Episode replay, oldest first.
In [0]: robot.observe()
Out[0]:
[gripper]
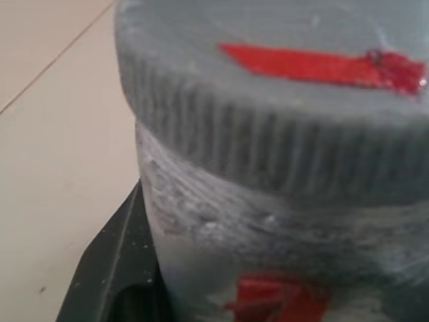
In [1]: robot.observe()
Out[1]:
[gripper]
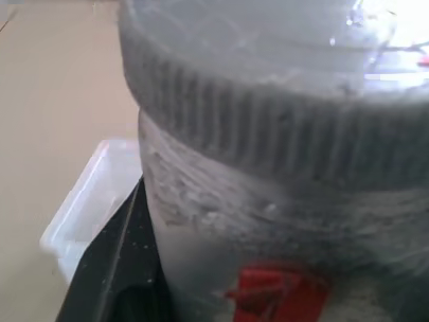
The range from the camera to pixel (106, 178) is 29.6 cm.
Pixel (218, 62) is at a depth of 4.9 cm.
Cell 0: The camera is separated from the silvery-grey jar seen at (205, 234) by 5.8 cm.
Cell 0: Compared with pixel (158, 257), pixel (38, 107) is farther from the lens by 29.7 cm.
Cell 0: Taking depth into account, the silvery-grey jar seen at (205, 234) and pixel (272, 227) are 0.9 cm apart.
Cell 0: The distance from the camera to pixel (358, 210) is 5.4 cm.
